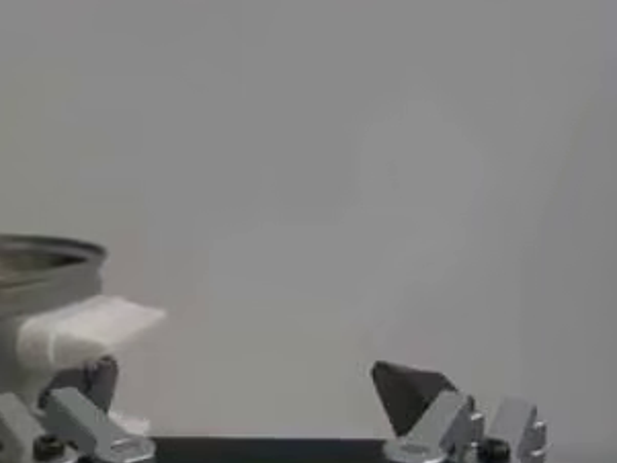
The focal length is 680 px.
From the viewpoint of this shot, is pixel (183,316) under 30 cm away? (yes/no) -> no
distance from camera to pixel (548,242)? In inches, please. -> Approximately 24.5 in.
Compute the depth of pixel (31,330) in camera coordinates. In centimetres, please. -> That's 29.2 cm.
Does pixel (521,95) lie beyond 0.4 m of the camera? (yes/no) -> yes
